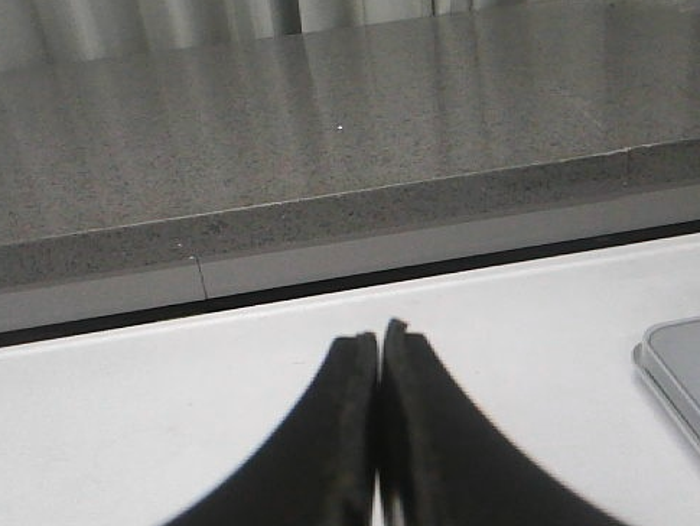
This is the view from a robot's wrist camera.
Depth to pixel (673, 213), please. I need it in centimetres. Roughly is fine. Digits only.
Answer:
63
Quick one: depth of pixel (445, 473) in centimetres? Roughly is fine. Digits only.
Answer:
8
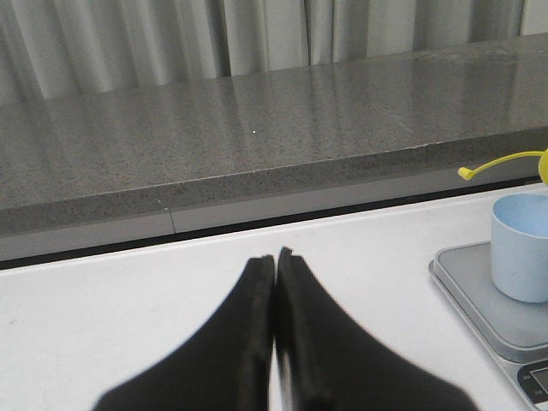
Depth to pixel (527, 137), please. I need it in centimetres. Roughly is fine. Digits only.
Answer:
61
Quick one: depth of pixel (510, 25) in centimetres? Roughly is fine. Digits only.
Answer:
119
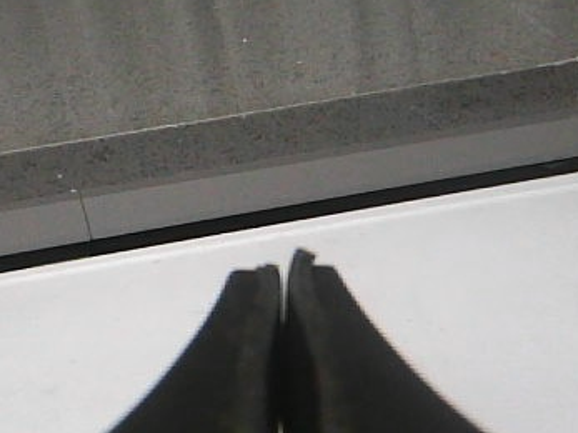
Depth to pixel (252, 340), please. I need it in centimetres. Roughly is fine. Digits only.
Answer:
10
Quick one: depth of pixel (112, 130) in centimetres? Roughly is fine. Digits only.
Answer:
57
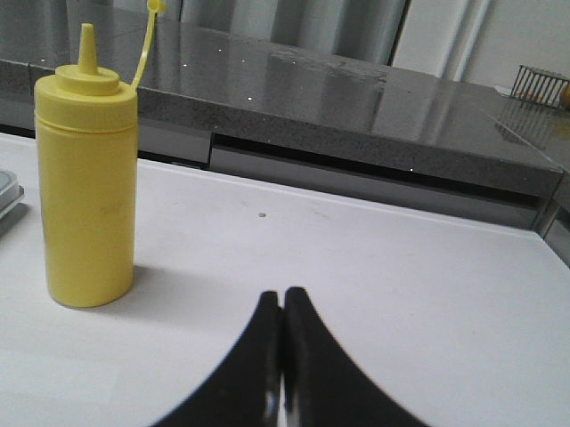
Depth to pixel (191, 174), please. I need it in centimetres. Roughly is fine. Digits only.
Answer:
57
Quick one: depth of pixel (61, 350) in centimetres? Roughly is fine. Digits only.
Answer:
30
